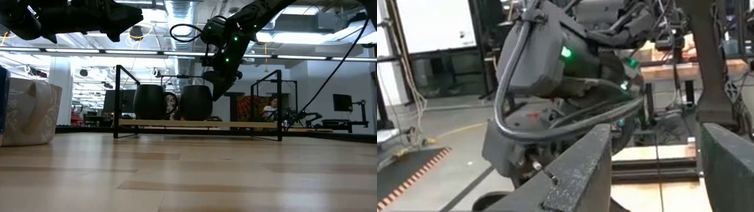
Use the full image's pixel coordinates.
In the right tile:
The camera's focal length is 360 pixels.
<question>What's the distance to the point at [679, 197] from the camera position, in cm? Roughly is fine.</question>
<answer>About 65 cm.</answer>
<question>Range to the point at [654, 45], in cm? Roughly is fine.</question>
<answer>About 235 cm.</answer>
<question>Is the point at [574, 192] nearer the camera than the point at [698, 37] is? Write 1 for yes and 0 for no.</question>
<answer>1</answer>
